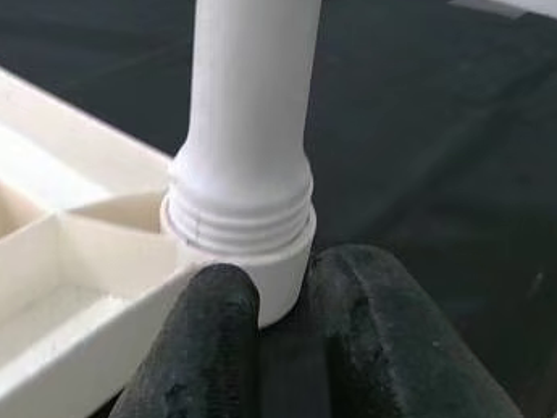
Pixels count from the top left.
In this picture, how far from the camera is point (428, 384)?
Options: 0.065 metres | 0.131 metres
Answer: 0.065 metres
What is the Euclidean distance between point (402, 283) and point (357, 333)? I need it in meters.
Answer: 0.011 metres
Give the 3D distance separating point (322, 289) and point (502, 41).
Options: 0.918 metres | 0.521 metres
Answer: 0.521 metres
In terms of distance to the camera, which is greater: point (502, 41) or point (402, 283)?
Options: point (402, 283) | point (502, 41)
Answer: point (502, 41)
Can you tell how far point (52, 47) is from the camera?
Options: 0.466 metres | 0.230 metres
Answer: 0.466 metres
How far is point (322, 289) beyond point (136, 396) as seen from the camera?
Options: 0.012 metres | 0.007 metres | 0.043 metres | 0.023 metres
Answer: 0.023 metres
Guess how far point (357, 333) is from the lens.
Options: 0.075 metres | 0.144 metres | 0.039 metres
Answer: 0.075 metres
